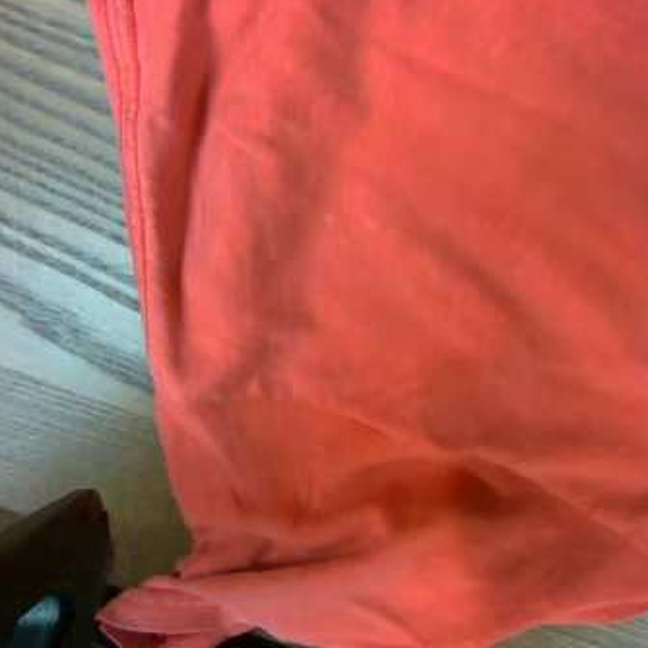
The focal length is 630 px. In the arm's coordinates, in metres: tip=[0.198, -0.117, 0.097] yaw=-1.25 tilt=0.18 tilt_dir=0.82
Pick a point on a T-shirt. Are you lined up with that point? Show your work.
T-shirt: pixel (583, 208)
Where the gripper would land: (444, 303)
Gap right in the picture: about 0.041 m
Gap up in the picture: about 0.031 m
Picture right, in the arm's axes = (cos(yaw), sin(yaw)) = (cos(-1.25), sin(-1.25)) = (0.315, -0.949)
Picture up, in the arm's axes = (-sin(yaw), cos(yaw)) = (0.949, 0.315)
Move = gap right * picture right + gap up * picture up = 0.041 * (0.315, -0.949) + 0.031 * (0.949, 0.315) = (0.042, -0.029) m
Goal = tip + move = (0.198, -0.117) + (0.042, -0.029) = (0.240, -0.146) m
Distance to move = sqrt(0.042^2 + (-0.029)^2) = 0.051 m
Lined up (within 0.02 m)? 0.051 >= 0.02, so no
